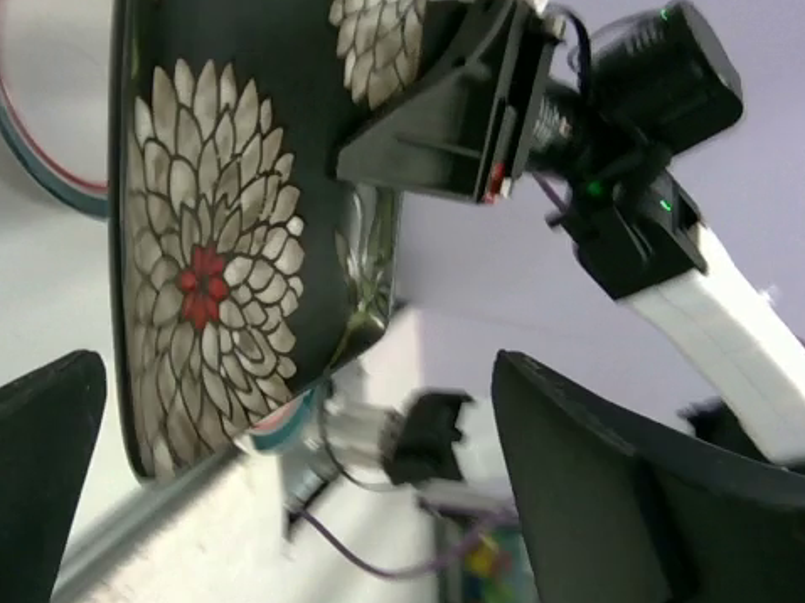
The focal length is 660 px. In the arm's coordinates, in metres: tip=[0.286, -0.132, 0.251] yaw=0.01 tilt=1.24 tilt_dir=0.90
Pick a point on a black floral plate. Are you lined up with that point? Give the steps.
Black floral plate: pixel (273, 2)
Going straight down, the gripper lands at: (117, 345)
Error right in the picture ≈ 0.061 m
Error up in the picture ≈ 0.107 m
Picture right, in the arm's axes = (cos(yaw), sin(yaw)) = (cos(0.01), sin(0.01)) = (1.000, 0.010)
Picture up, in the arm's axes = (-sin(yaw), cos(yaw)) = (-0.010, 1.000)
Move = error right × picture right + error up × picture up = 0.061 × (1.000, 0.010) + 0.107 × (-0.010, 1.000) = (0.060, 0.108) m
Goal = tip + move = (0.286, -0.132) + (0.060, 0.108) = (0.346, -0.024) m
Distance to move = √(0.060² + 0.108²) = 0.124 m
Lined up (within 0.02 m)? 0.124 ≥ 0.02, so no
